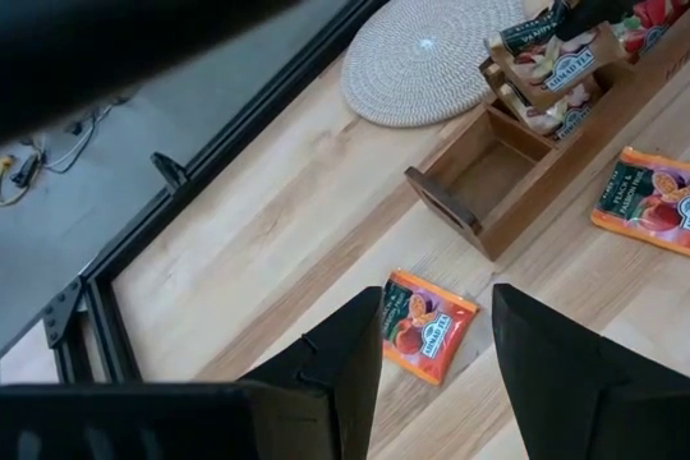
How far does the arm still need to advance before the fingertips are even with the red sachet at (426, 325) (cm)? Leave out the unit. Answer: 17.0
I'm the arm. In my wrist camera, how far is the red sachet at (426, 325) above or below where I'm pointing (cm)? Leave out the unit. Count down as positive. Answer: 11.4
